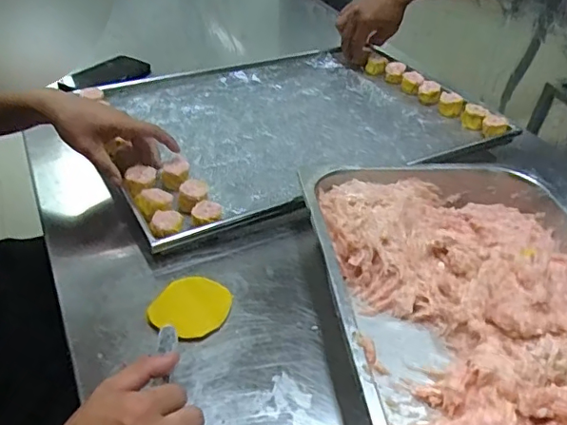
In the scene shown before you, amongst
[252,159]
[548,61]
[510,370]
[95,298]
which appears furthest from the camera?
[548,61]

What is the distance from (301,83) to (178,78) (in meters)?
0.221

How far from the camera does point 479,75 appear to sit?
1.622 metres

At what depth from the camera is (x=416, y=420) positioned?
1.510 feet

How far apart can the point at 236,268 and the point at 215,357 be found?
0.124 meters

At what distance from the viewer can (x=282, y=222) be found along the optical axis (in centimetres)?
66.0

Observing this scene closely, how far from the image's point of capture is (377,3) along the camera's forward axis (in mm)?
974

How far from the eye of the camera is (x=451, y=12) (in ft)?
5.176

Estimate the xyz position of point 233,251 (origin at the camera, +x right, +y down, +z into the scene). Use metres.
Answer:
(-0.059, 0.046, 0.636)

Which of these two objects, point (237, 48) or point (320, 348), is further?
point (237, 48)

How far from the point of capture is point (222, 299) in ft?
1.846

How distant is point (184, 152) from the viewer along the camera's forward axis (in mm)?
774

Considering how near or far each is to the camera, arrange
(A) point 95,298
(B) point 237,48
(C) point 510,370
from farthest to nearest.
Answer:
(B) point 237,48, (A) point 95,298, (C) point 510,370

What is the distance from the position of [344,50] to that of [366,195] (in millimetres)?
493

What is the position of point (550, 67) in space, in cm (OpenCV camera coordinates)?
(80.3, -43.5, 160.2)

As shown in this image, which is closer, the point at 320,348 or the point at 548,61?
the point at 320,348

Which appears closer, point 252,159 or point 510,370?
point 510,370

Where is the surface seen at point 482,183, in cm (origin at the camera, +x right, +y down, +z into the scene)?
(25.8, -3.8, 69.1)

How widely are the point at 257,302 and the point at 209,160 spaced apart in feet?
0.913

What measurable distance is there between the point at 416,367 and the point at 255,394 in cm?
15.5

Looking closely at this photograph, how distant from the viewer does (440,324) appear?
547mm

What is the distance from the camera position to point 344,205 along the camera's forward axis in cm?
61.2

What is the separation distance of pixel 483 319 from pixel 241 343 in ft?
0.781
